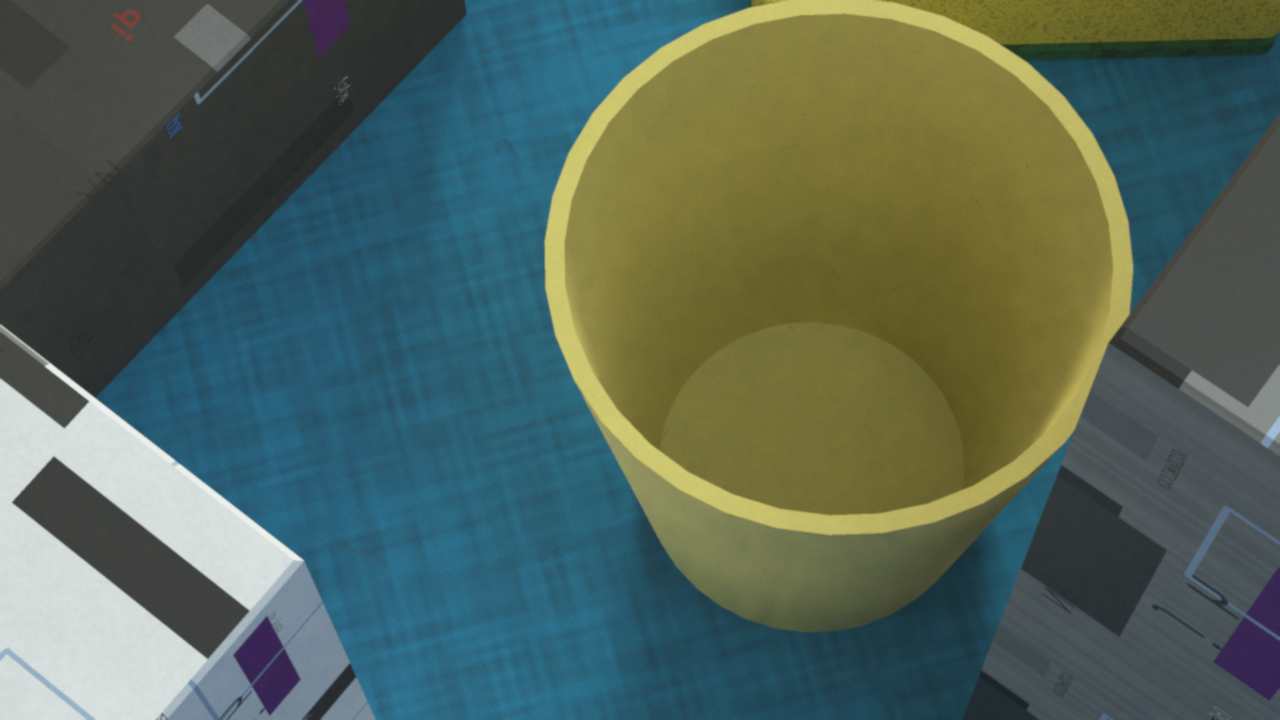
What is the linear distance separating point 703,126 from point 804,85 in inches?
0.70

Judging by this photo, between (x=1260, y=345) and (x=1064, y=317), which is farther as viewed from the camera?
(x=1064, y=317)

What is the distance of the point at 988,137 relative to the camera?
43.2 centimetres

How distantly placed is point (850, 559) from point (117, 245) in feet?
0.487

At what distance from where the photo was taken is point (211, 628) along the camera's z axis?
0.323 meters

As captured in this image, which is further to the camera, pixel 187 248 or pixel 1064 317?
pixel 187 248

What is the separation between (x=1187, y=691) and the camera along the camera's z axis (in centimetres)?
34.6

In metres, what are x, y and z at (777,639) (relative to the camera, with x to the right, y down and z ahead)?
(0.025, 0.051, 0.485)

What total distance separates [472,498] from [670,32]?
0.105 m

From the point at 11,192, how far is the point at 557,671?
0.129m

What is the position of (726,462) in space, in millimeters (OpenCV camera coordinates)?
(16, 19, 493)

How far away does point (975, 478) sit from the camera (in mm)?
481

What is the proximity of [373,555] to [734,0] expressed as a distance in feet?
0.442

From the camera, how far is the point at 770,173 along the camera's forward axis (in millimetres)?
458

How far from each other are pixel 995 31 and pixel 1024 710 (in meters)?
0.164

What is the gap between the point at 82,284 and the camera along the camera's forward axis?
470 millimetres

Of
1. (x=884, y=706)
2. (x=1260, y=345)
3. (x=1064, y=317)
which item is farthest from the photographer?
(x=884, y=706)

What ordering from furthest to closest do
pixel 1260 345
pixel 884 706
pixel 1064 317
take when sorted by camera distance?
pixel 884 706 → pixel 1064 317 → pixel 1260 345

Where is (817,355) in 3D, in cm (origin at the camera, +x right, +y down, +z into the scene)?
(3.3, -0.1, 50.1)

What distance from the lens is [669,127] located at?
0.431 meters

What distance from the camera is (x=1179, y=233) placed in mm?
513

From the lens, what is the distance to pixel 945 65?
0.425 meters
